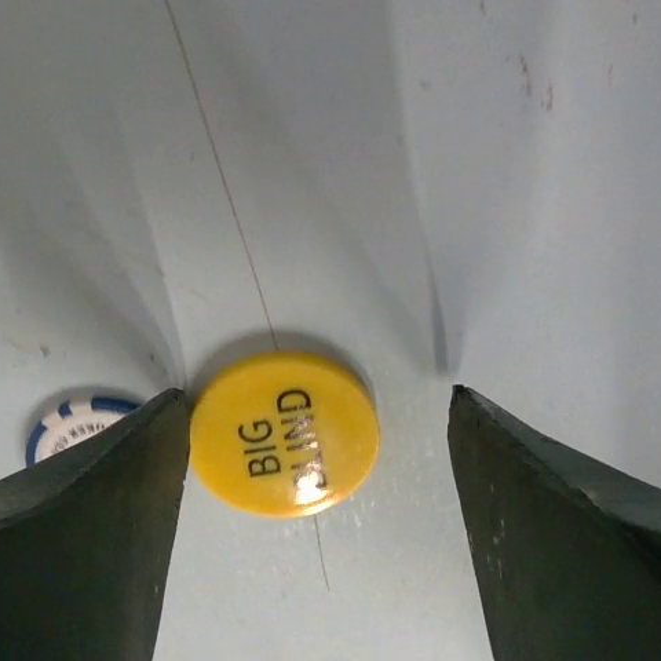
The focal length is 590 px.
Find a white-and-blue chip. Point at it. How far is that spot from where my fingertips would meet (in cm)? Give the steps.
Where the fingertips would meet: pixel (318, 401), depth ≈ 14.9 cm
White-and-blue chip: pixel (69, 424), depth ≈ 15.1 cm
Forward = object depth - fingertip depth = 15.1 - 14.9 = 0.2 cm
Right of the fingertips ≈ -6.4 cm
Down from the fingertips ≈ 0.6 cm
Straight-line distance = √(forward² + right² + down²) = √(0.2² + (-6.4)² + 0.6²) = 6.4 cm
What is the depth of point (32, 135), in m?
0.121
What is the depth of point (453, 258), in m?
0.140
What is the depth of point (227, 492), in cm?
16.0
